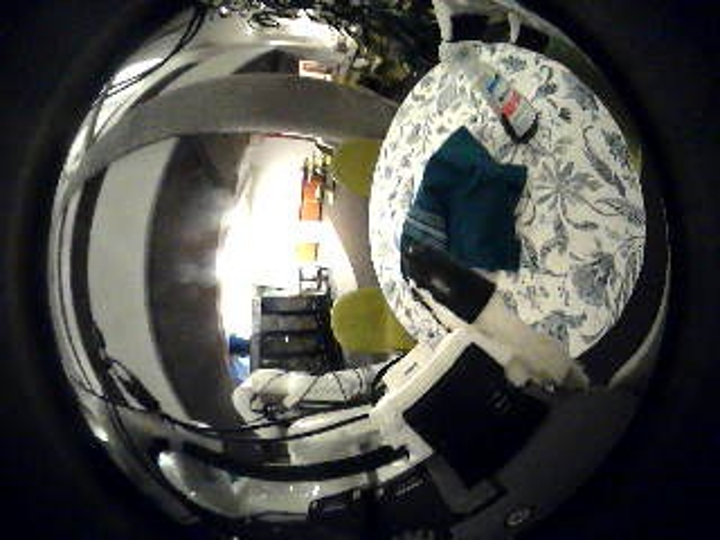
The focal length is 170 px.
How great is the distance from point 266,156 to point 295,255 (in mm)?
2800

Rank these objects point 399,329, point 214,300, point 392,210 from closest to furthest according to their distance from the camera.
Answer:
point 392,210 → point 399,329 → point 214,300

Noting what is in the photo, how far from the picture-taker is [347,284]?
2.85 m

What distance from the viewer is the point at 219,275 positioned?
227.0 centimetres

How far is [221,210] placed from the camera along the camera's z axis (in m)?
2.04

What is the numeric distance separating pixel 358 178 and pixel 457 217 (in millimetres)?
1269

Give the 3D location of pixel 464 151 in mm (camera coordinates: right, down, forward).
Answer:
(188, -207, 239)

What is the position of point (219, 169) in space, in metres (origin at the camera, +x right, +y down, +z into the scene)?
(-1.867, -1.290, 1.649)

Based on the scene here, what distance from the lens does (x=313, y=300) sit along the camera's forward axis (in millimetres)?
4000

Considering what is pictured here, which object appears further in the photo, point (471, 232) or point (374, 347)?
point (374, 347)

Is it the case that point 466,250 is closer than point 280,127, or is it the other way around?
point 466,250

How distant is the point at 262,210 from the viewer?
398.1 centimetres

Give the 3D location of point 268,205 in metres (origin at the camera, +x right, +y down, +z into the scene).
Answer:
(-2.412, -1.618, 4.065)

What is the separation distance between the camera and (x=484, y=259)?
263mm

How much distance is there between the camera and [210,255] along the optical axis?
6.321 feet

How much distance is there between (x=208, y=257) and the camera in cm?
186.9

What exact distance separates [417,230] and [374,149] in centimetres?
134.6

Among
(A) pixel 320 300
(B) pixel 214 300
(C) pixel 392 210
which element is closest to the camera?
(C) pixel 392 210

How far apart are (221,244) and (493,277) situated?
3201 millimetres

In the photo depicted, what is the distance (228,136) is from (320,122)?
152.4cm

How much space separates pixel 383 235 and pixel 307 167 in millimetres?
4768

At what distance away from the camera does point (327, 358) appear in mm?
3426

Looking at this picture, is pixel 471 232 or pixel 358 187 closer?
pixel 471 232
